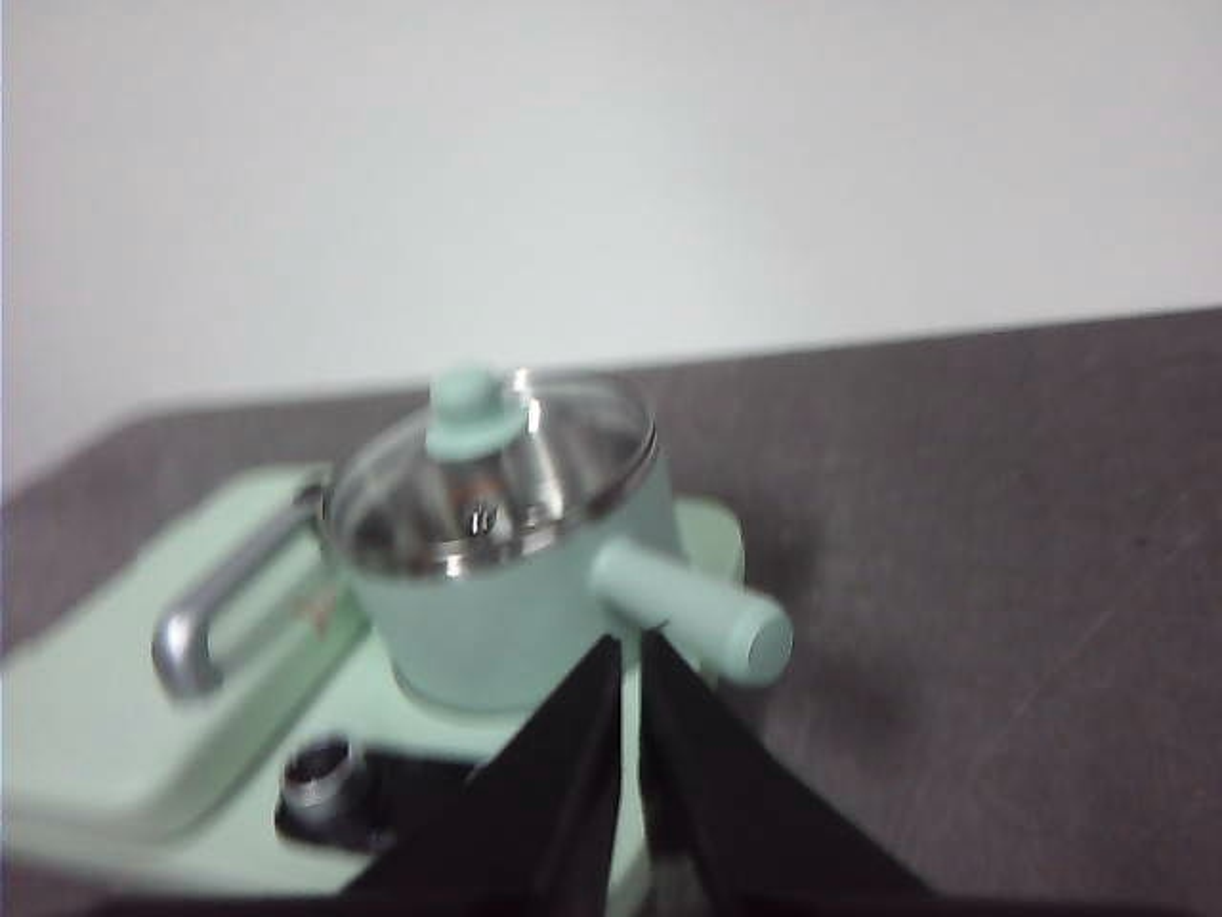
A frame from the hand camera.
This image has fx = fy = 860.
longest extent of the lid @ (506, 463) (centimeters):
15
